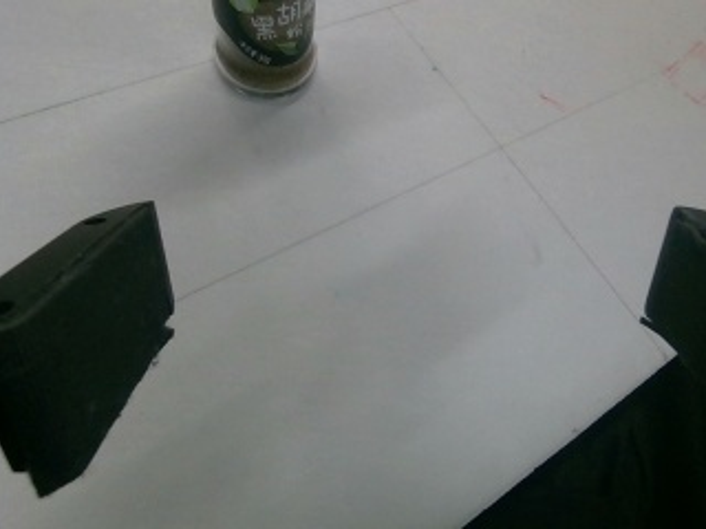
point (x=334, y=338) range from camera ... 16.1 centimetres
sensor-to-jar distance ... 17.3 centimetres
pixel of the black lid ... black lid not visible
